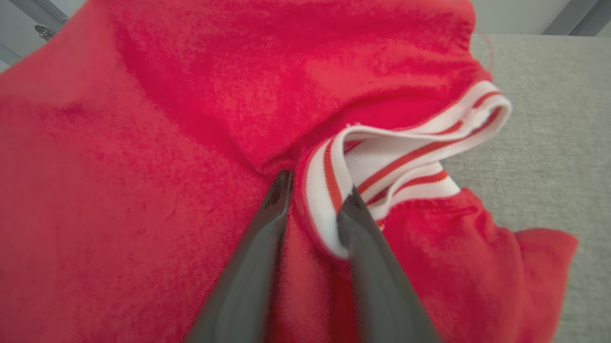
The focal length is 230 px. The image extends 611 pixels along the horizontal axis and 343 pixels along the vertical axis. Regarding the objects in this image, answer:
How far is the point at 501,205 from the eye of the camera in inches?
3.70

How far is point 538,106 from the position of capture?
107 millimetres

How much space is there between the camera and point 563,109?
4.19 inches

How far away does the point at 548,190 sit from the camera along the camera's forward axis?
95mm

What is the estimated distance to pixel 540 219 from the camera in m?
0.091

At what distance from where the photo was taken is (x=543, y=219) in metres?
0.091

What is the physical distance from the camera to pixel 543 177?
9.7 centimetres

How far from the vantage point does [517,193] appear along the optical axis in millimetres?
96

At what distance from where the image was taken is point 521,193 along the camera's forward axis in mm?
96
